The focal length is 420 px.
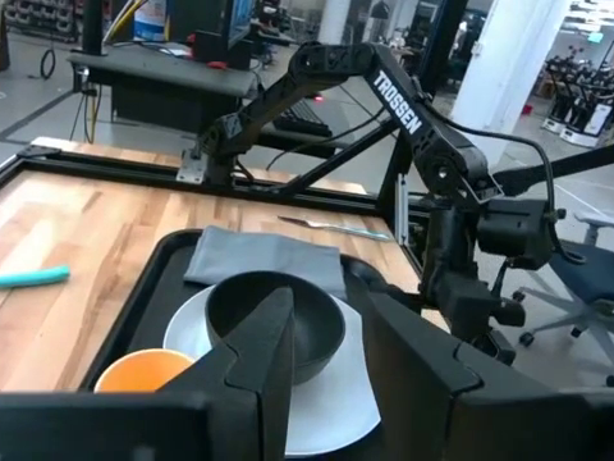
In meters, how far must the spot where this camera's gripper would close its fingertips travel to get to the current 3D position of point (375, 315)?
0.02

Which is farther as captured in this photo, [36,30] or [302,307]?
[36,30]

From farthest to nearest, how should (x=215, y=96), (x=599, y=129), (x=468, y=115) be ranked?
(x=599, y=129) → (x=468, y=115) → (x=215, y=96)

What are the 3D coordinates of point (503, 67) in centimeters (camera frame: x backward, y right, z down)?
(-393.4, 183.2, -152.4)

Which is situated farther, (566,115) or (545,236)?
(566,115)

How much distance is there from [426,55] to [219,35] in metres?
0.72

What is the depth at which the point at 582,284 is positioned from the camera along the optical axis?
1.92 metres

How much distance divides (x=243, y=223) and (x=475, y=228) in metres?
0.44

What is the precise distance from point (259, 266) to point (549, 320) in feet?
7.31

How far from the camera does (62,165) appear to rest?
0.81 metres

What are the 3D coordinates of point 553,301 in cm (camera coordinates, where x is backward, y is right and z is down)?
(-224.6, 131.4, 38.0)

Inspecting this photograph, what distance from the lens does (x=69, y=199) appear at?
71.6cm

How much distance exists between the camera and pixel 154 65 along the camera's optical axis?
1112 millimetres

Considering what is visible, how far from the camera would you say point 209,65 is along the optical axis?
1.25 m

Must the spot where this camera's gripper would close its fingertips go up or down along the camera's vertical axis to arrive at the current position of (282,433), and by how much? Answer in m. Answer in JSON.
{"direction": "down", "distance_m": 0.020}

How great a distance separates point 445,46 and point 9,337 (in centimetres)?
80.9

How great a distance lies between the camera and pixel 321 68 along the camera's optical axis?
576mm

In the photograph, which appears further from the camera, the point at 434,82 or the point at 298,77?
the point at 434,82

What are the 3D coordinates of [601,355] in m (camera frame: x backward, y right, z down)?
(-2.147, 1.504, 0.637)

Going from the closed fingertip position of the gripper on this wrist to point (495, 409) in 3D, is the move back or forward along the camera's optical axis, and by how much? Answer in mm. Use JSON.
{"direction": "back", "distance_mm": 59}

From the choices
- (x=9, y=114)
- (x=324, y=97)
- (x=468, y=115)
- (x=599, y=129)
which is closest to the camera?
(x=324, y=97)

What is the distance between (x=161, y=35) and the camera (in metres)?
1.36

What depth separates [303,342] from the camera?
485 mm

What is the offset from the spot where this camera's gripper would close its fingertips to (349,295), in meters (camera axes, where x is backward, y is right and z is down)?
(-0.538, 0.060, 0.080)

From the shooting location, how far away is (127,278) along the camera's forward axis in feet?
1.87

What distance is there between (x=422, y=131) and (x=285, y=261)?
0.934 feet

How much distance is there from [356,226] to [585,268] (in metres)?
1.66
